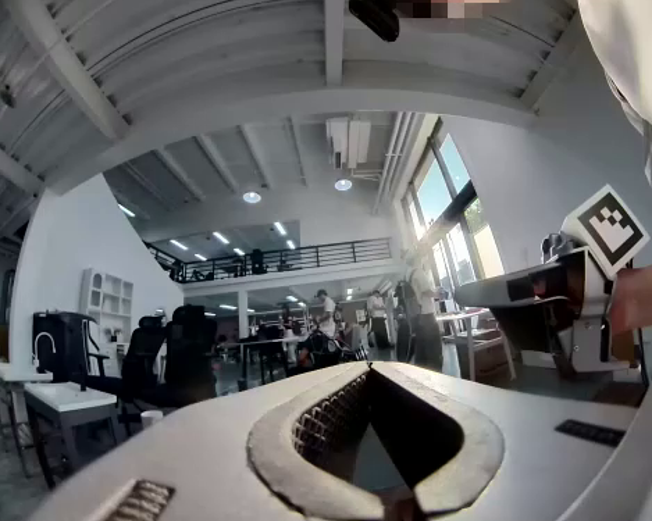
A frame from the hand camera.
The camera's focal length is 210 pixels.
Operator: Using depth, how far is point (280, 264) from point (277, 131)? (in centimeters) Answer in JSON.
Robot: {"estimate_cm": 448.7}
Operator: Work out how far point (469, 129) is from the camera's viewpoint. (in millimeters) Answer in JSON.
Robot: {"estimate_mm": 2406}
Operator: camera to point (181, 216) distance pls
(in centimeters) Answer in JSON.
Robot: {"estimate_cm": 783.4}
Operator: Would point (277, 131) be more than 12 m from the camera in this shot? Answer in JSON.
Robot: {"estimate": false}
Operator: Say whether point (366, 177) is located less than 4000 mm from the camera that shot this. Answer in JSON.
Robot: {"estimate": false}
